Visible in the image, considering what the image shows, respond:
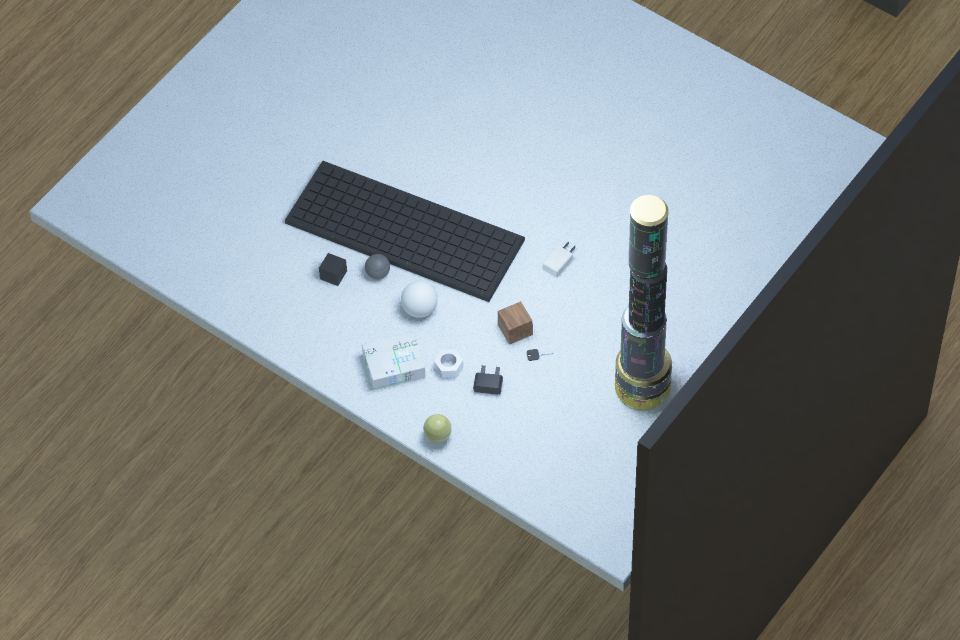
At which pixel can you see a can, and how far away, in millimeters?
(648, 236), 4009 millimeters

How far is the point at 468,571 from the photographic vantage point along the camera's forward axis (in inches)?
197.50

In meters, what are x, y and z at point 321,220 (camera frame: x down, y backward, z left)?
(-0.157, -4.547, 0.250)

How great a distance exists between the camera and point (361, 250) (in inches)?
178.06

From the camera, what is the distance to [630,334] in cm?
421.4

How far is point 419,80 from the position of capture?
472.2 centimetres

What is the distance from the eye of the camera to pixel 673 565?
422.7cm

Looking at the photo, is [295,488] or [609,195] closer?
[609,195]

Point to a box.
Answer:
(393, 360)

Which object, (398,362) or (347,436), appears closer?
(398,362)

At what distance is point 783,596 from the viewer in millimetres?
4939

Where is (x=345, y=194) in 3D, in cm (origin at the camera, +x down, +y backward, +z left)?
(-19.9, -457.9, 21.4)

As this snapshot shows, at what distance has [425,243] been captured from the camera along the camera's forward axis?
177.89 inches

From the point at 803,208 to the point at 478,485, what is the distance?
0.72 metres

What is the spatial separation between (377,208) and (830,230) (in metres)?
0.84

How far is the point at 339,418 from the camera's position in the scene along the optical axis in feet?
17.05

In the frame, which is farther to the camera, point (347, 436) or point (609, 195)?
point (347, 436)

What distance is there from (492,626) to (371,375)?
75.7cm

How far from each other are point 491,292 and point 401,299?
0.14m
